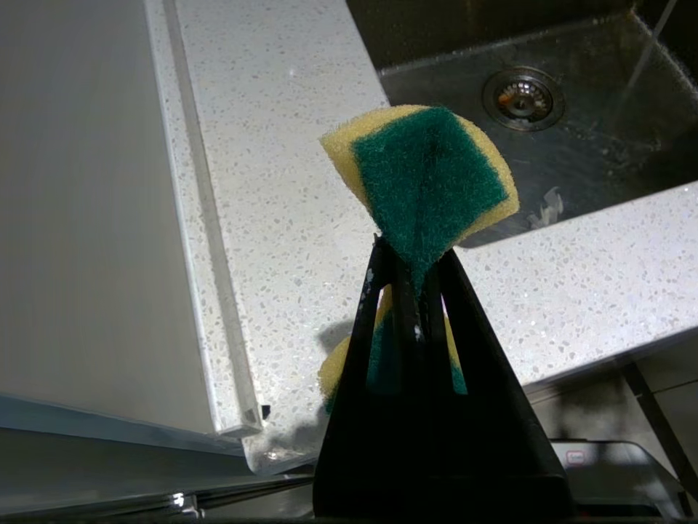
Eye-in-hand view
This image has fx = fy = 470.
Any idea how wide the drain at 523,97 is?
11.1 cm
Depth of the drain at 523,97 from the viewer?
65.5 cm
